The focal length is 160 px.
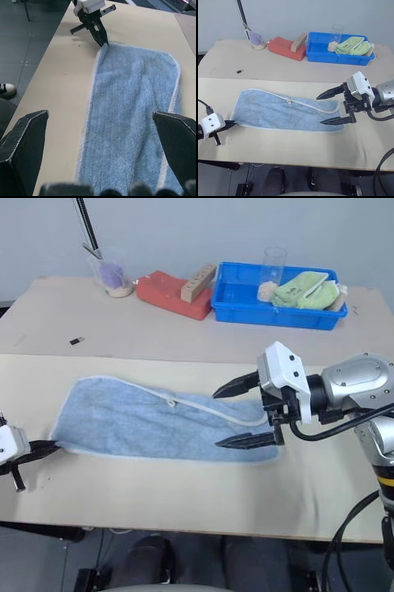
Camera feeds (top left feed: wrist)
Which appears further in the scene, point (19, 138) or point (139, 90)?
point (139, 90)

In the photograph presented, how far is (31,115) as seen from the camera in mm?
81

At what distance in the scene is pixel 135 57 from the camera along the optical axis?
1.285 ft

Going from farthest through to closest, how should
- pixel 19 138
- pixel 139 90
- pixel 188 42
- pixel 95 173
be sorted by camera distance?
pixel 188 42
pixel 139 90
pixel 95 173
pixel 19 138

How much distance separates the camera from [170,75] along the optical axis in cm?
37.0

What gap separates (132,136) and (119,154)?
0.125 ft

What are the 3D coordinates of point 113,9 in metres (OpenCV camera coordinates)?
(0.035, -0.210, 0.380)

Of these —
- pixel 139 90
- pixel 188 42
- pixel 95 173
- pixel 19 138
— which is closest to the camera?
pixel 19 138

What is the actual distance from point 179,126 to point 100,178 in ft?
0.53

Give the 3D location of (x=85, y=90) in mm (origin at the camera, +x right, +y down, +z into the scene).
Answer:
(-23, -14, 301)

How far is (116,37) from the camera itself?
441 millimetres

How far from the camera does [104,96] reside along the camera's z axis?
298mm

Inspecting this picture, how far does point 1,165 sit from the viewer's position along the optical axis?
0.173ft

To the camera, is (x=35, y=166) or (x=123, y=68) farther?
(x=123, y=68)

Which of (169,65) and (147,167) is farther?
(169,65)

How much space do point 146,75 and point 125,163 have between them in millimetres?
202

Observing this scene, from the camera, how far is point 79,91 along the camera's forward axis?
0.30 meters

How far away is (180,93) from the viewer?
33.9 centimetres

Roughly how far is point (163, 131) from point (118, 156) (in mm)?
152

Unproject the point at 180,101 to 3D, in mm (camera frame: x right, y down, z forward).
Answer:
(161, 6, 324)

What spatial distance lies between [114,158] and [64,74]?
18.6cm

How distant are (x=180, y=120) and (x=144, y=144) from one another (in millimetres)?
183

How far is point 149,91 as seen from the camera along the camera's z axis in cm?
32.3
